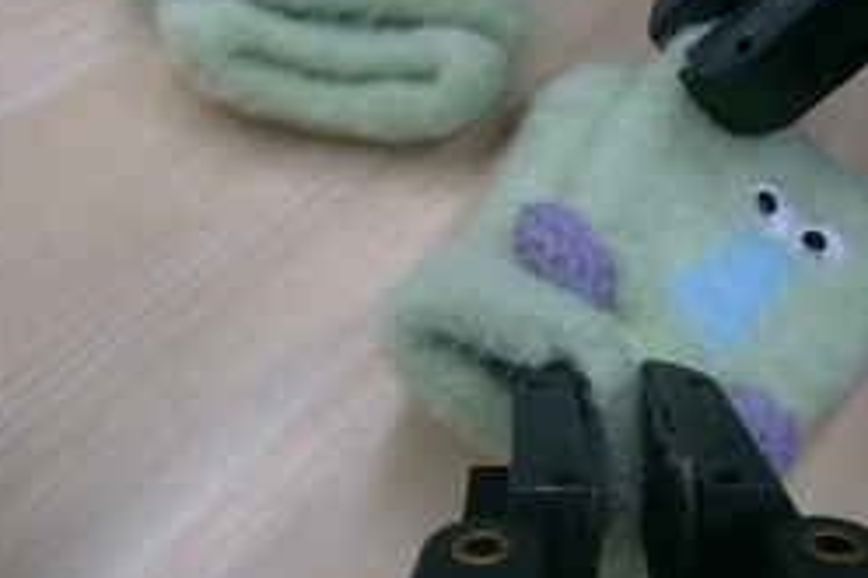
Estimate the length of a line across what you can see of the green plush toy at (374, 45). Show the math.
Real span: about 6.5 cm
Edge pixels: (169, 45), (519, 45)
Apparent span = 519 - 169 = 350 px
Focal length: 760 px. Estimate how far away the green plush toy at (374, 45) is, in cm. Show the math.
Distance from the camera = focal length * real span / apparent span = 760 * 6.5 / 350 = 14.1 cm
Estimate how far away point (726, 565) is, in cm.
7.1
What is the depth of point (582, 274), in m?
0.107
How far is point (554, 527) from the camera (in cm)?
7.1
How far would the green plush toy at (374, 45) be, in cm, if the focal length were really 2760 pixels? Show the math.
Distance from the camera = focal length * real span / apparent span = 2760 * 6.5 / 350 = 51.3 cm
